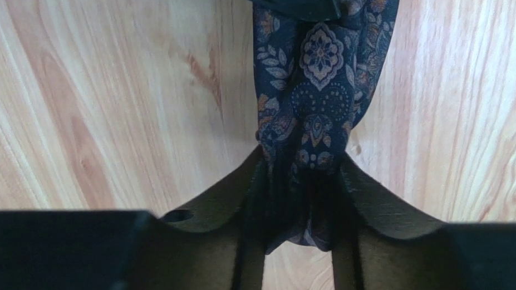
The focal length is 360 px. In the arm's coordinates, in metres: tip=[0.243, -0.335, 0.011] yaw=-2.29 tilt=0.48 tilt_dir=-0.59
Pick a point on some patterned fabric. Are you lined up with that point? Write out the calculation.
Patterned fabric: at (318, 59)
Spot straight below the gripper: (300, 149)
Error right in the image ≈ 0.006 m
Error up in the image ≈ 0.045 m
Image right, in the arm's axes = (cos(yaw), sin(yaw)) = (cos(-2.29), sin(-2.29)) = (-0.659, -0.752)
Image up, in the arm's axes = (-sin(yaw), cos(yaw)) = (0.752, -0.659)
Move = error right × image right + error up × image up = 0.006 × (-0.659, -0.752) + 0.045 × (0.752, -0.659) = (0.030, -0.034) m
Target = tip + move = (0.243, -0.335) + (0.030, -0.034) = (0.273, -0.369) m
Distance to move = √(0.030² + (-0.034)²) = 0.045 m
Lined up (within 0.02 m)? 0.045 ≥ 0.02, so no
